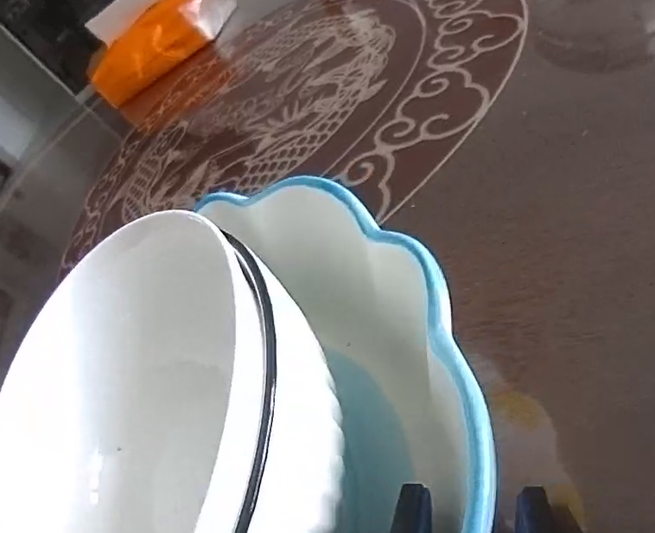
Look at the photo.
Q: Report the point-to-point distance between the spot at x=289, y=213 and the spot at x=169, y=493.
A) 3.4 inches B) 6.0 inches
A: A) 3.4 inches
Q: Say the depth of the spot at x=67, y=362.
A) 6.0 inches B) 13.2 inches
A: A) 6.0 inches
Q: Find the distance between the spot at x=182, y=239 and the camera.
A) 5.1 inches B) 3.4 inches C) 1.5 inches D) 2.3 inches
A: A) 5.1 inches
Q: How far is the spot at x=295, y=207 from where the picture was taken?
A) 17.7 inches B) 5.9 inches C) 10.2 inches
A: B) 5.9 inches
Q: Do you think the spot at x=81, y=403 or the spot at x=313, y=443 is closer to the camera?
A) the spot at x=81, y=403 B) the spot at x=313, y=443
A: B) the spot at x=313, y=443
